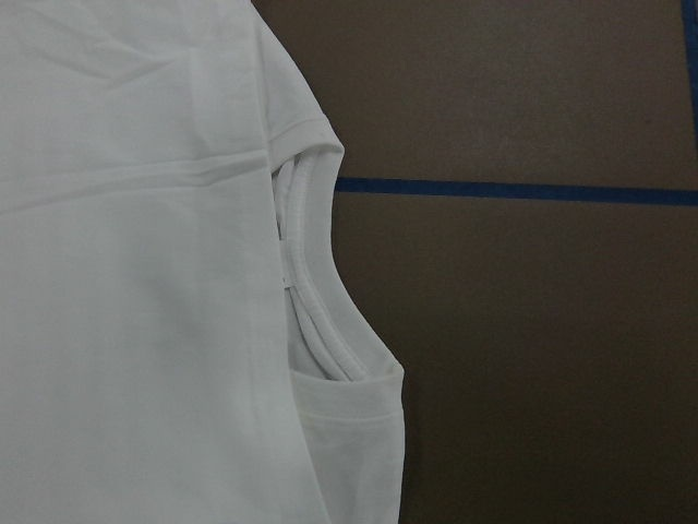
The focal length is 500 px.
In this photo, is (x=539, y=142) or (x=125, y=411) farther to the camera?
(x=539, y=142)

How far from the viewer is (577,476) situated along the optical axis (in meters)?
0.268

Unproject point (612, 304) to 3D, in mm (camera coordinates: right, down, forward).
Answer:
(151, 25, 291)

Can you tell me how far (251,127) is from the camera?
34.3 centimetres

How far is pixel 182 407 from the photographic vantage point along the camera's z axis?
0.962 ft

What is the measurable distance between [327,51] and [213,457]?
10.81 inches

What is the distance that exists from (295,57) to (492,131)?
148 mm

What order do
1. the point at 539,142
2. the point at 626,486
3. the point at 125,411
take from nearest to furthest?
the point at 626,486 → the point at 125,411 → the point at 539,142

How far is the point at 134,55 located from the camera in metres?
0.368

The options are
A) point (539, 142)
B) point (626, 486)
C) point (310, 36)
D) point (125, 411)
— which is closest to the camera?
point (626, 486)

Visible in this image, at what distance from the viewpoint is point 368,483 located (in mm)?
274

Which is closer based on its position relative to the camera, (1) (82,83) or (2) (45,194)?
(2) (45,194)

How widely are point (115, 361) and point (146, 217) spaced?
93 millimetres

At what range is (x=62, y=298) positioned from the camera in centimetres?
31.9

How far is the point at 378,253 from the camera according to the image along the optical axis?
311 mm

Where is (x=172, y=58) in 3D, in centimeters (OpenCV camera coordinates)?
(-12.8, -14.6, 36.5)

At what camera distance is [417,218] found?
31.6 cm

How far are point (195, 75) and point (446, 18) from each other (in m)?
0.182

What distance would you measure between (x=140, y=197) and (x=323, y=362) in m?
0.165

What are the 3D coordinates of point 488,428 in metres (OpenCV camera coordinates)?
(0.076, 0.093, 0.278)

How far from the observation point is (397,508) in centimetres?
27.0

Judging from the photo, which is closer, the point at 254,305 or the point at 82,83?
the point at 254,305

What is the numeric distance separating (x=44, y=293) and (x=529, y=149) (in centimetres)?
32.3
